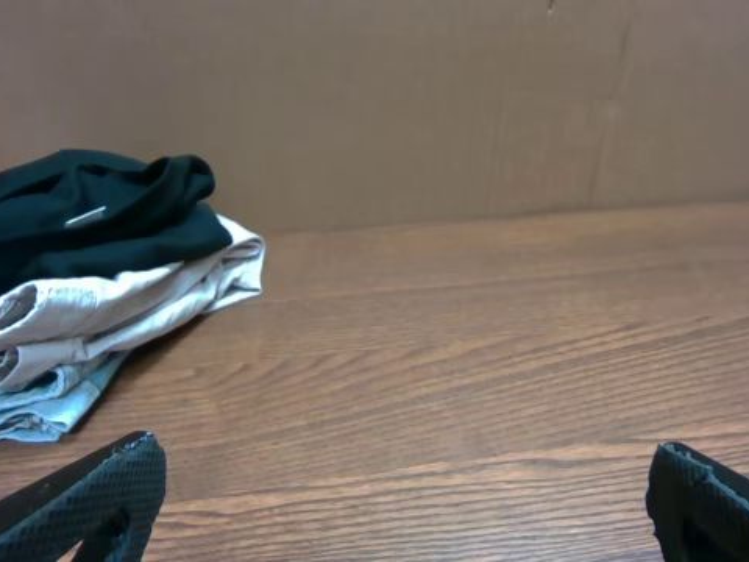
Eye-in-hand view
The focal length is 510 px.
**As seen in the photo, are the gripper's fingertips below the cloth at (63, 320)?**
yes

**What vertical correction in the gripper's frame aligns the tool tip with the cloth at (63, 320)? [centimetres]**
down: 7.7

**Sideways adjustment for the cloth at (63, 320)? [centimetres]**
left: 20.2

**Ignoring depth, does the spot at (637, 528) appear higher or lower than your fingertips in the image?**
lower

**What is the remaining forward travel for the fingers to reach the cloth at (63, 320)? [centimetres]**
18.2

